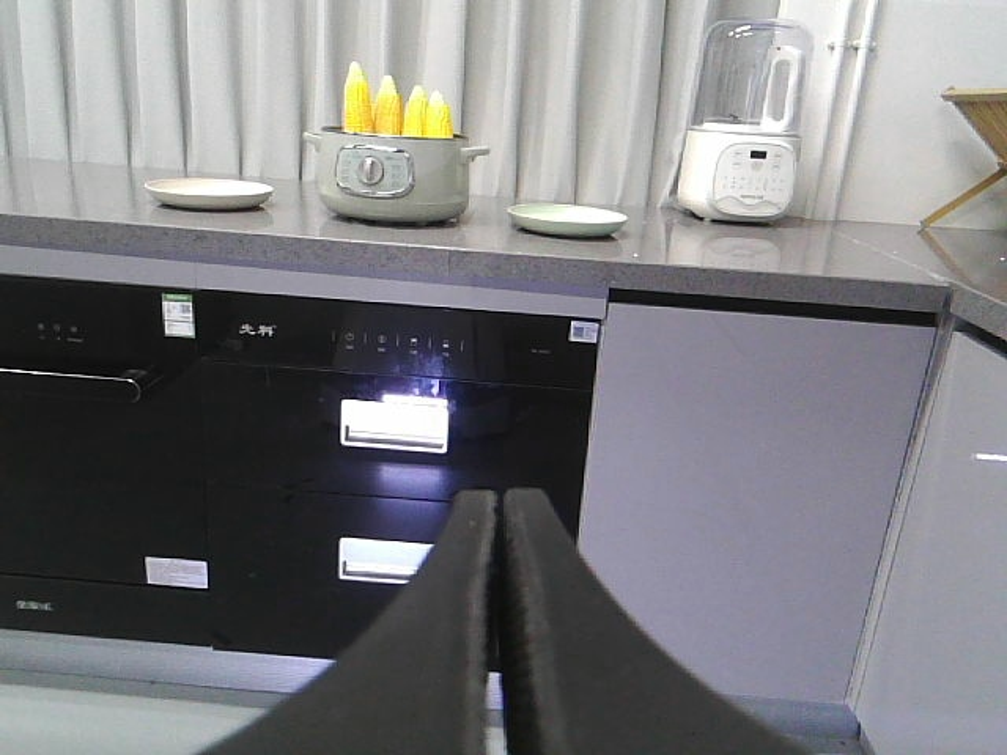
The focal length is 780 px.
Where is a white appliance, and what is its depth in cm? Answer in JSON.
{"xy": [746, 87], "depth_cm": 152.5}
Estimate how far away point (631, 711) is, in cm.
6.4
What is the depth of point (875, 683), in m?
1.25
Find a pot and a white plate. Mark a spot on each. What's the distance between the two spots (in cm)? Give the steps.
Pot: at (375, 176), depth ≈ 117.1 cm
White plate: at (529, 219), depth ≈ 123.5 cm
Offset across the image ≈ 23.8 cm
Depth offset = 123.5 − 117.1 = 6.4 cm
Straight-line distance = √(offset across the image² + depth offset²) = √(23.8² + 6.4²) = 24.6 cm
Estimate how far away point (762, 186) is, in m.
1.49
